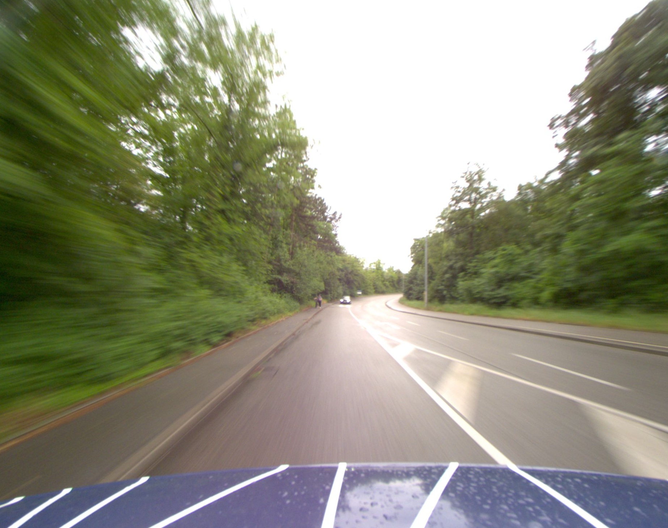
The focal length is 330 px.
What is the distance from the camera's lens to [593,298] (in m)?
16.2

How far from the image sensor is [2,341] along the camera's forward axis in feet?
13.1

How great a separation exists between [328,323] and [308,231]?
54.0 ft

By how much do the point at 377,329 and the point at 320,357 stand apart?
7.38 metres

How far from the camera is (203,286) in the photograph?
1036cm

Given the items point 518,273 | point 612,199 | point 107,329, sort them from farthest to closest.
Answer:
point 518,273, point 612,199, point 107,329

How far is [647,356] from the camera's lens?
7352 mm

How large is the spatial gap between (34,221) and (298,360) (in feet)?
19.4

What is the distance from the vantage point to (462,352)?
894 centimetres

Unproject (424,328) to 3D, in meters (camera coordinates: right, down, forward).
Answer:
(4.54, 3.24, 16.03)

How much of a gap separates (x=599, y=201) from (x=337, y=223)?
104 feet

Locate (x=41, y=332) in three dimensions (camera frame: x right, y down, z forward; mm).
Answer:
(-3933, 930, 4495)

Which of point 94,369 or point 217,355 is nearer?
point 94,369

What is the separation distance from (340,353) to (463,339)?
5.26m

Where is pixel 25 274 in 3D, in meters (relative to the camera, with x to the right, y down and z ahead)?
(-3.97, 0.15, 4.40)

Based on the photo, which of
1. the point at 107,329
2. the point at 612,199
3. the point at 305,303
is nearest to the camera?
the point at 107,329

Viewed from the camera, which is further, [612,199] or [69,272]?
[612,199]

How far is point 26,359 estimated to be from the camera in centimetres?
400

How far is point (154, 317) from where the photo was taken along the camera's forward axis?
20.9 feet

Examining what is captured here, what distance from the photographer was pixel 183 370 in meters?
6.61

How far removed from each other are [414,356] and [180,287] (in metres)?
6.75

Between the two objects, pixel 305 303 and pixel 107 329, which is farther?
pixel 305 303

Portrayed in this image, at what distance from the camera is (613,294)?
592 inches
